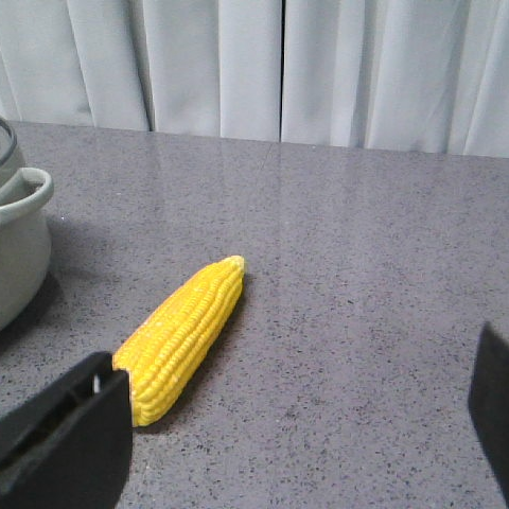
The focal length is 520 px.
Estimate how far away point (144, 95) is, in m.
0.781
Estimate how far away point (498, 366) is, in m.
0.102
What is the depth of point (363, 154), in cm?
74.9
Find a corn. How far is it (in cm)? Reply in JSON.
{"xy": [167, 349], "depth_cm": 35.0}
